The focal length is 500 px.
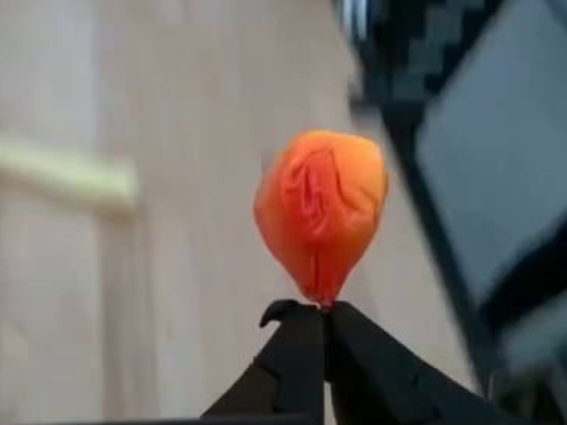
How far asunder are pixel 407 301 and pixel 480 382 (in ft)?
0.18

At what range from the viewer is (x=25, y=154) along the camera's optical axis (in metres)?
0.27

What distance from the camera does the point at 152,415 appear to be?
0.22 meters

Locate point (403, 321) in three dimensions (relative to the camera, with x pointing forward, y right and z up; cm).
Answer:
(27.1, 6.5, -6.0)

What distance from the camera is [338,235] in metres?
0.10

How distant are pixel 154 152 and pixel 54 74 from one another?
8.7cm

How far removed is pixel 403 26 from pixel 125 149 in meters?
0.39

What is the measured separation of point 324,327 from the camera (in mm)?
92

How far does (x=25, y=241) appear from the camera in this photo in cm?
24.8

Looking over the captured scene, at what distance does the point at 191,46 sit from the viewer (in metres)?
0.36

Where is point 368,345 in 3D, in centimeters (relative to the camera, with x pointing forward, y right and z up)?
(8.2, 1.4, -2.2)

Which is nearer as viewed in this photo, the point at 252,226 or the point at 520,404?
the point at 520,404

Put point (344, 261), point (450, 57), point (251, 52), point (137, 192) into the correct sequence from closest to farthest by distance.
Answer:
point (344, 261) < point (137, 192) < point (251, 52) < point (450, 57)

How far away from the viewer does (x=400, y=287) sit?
282 mm

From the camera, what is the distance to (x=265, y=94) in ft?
1.14

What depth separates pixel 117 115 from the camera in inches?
12.05

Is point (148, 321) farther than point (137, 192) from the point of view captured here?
No

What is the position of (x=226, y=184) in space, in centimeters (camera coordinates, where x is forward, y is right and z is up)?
(29.5, -3.4, 1.6)

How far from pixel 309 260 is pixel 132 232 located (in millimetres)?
183

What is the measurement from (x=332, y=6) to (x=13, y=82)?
256 mm

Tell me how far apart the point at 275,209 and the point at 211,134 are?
0.22 m

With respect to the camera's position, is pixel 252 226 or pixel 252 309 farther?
pixel 252 226

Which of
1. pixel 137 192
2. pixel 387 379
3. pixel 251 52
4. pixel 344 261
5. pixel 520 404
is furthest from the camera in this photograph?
pixel 251 52
